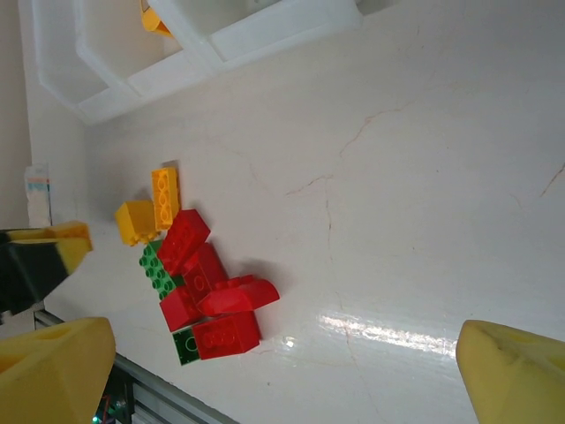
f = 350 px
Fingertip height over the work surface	13.9 centimeters.
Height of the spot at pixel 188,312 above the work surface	2.9 centimeters.
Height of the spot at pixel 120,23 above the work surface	4.6 centimeters.
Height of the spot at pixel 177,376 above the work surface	0.0 centimeters.
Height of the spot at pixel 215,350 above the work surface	2.1 centimeters.
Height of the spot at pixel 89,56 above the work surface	7.4 centimeters.
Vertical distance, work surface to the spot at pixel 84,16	7.7 centimeters.
